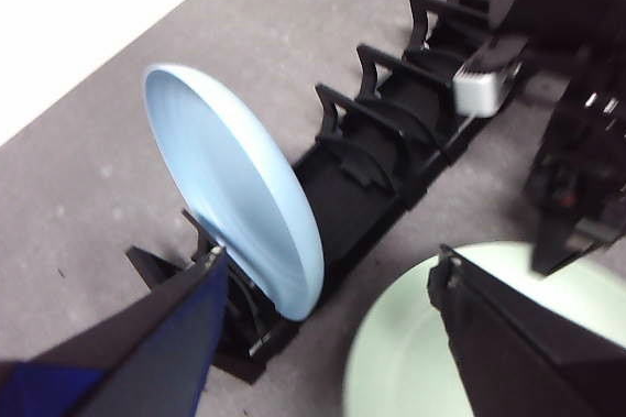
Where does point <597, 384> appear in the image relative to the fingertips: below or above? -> below
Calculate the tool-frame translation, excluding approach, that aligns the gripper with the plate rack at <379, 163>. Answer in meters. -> right: 0.041 m, down: 0.080 m
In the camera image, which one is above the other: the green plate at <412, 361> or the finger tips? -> the finger tips
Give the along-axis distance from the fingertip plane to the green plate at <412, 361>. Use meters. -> 0.141 m
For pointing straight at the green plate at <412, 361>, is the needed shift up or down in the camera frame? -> down
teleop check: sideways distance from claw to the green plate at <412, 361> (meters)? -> right: 0.051 m
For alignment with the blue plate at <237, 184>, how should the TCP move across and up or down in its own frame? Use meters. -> left: 0.076 m, down: 0.084 m
